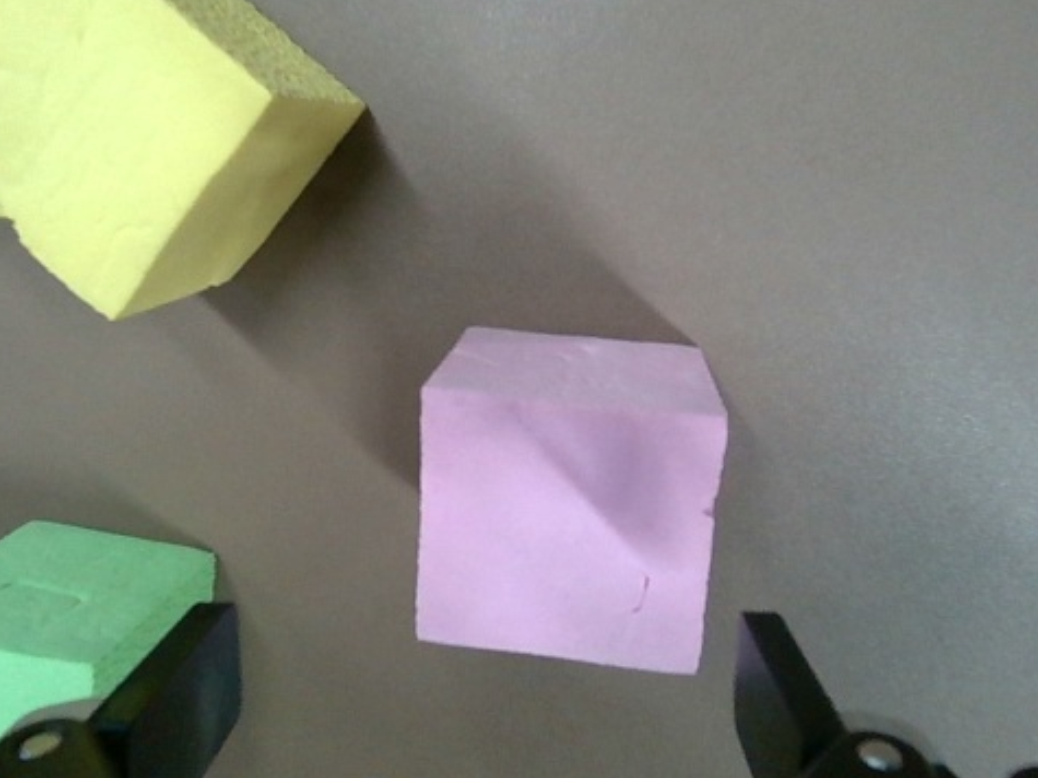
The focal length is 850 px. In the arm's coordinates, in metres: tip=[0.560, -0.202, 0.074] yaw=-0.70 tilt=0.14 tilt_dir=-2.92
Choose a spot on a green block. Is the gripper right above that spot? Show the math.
Green block: at (22, 643)
Where the gripper would land: (503, 600)
Error right in the image ≈ -0.120 m
Error up in the image ≈ -0.019 m
Image right, in the arm's axes = (cos(yaw), sin(yaw)) = (cos(-0.70), sin(-0.70)) = (0.765, -0.644)
Image up, in the arm's axes = (-sin(yaw), cos(yaw)) = (0.644, 0.765)
Move = error right × image right + error up × image up = -0.120 × (0.765, -0.644) + (-0.019) × (0.644, 0.765) = (-0.104, 0.063) m
Target = tip + move = (0.560, -0.202) + (-0.104, 0.063) = (0.456, -0.139) m
Distance to move = √((-0.104)² + 0.063²) = 0.122 m
Lined up (within 0.02 m)? 0.122 ≥ 0.02, so no
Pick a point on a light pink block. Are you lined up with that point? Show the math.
Light pink block: at (569, 503)
Where the gripper would land: (503, 600)
Error right in the image ≈ 0.015 m
Error up in the image ≈ 0.024 m
Image right, in the arm's axes = (cos(yaw), sin(yaw)) = (cos(-0.70), sin(-0.70)) = (0.765, -0.644)
Image up, in the arm's axes = (-sin(yaw), cos(yaw)) = (0.644, 0.765)
Move = error right × image right + error up × image up = 0.015 × (0.765, -0.644) + 0.024 × (0.644, 0.765) = (0.027, 0.009) m
Target = tip + move = (0.560, -0.202) + (0.027, 0.009) = (0.587, -0.193) m
Distance to move = √(0.027² + 0.009²) = 0.028 m
Lined up (within 0.02 m)? 0.028 ≥ 0.02, so no
